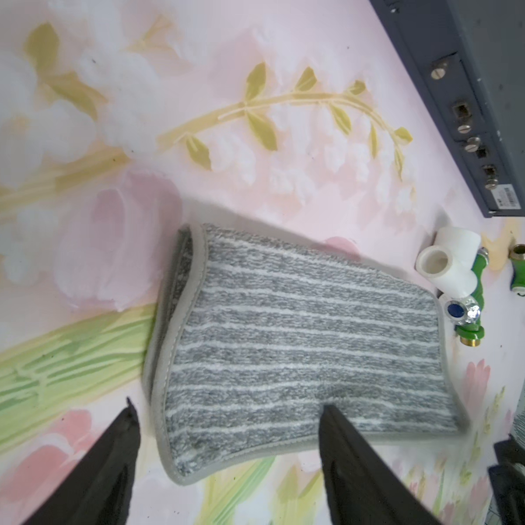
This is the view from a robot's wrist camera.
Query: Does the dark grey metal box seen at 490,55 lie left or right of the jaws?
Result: It's right for the dark grey metal box seen at 490,55.
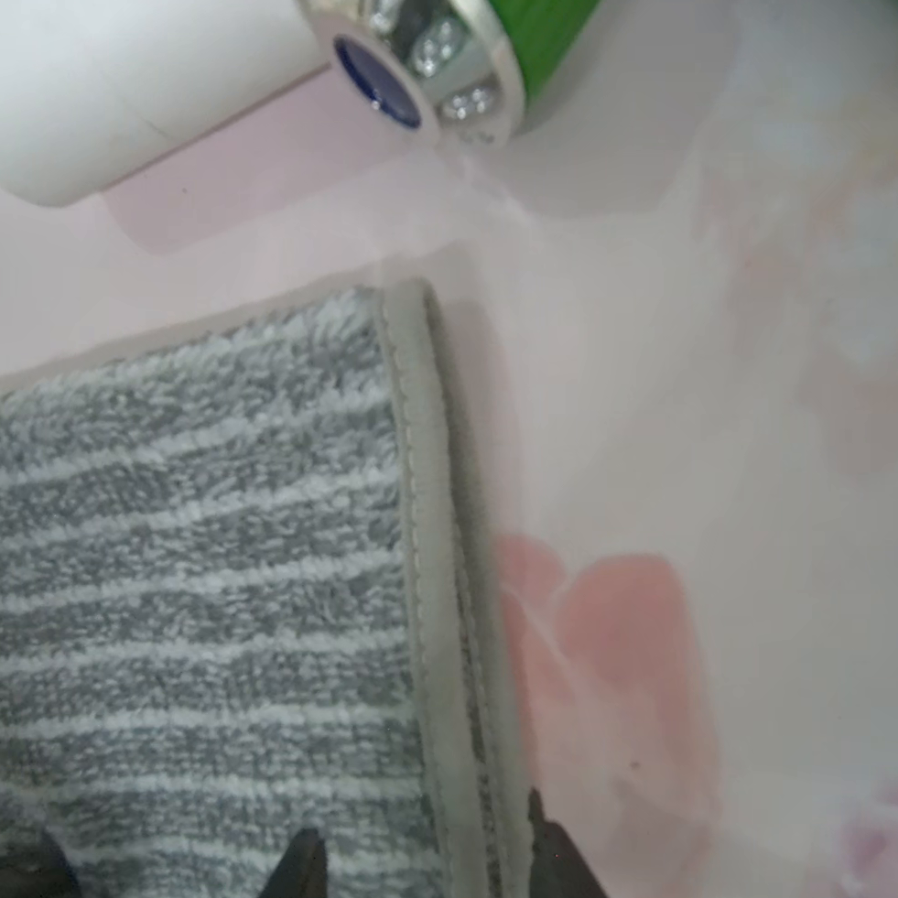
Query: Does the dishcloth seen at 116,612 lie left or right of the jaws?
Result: It's left for the dishcloth seen at 116,612.
